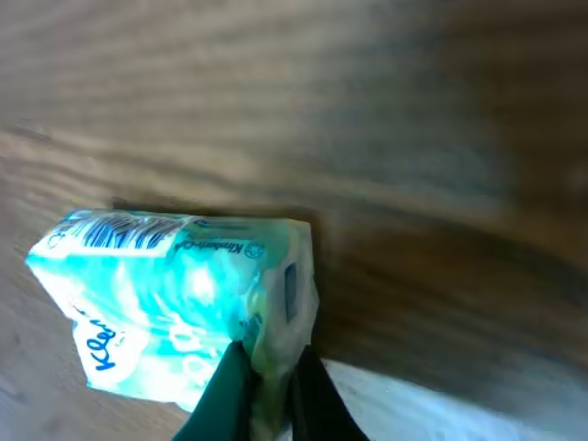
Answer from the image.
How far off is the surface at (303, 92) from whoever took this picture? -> 8.4 cm.
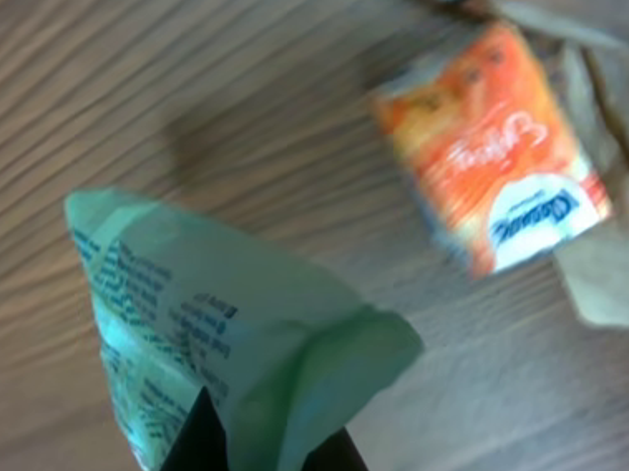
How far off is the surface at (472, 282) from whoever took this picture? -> 22.5 cm.
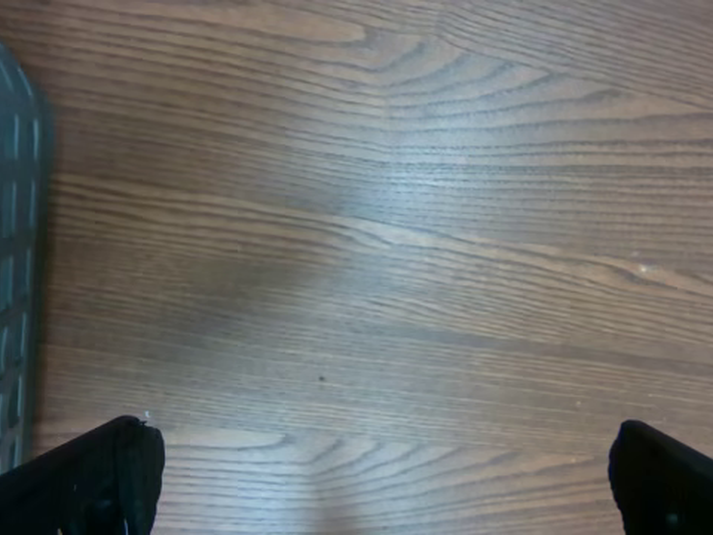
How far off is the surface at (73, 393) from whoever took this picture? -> 33.2 cm.
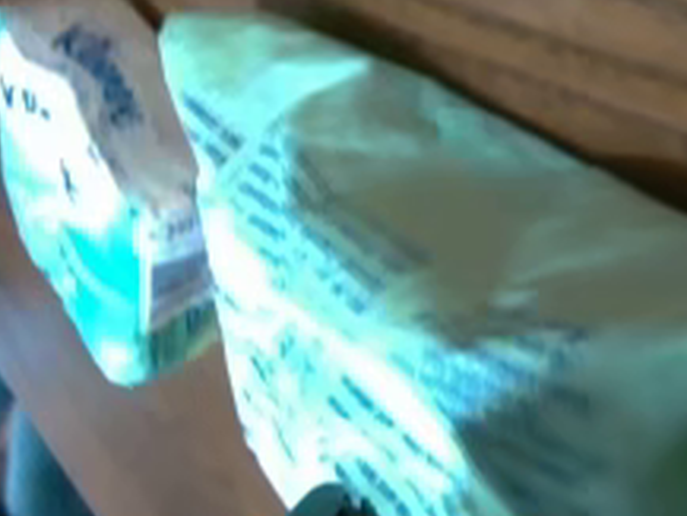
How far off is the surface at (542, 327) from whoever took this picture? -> 8.7 cm.
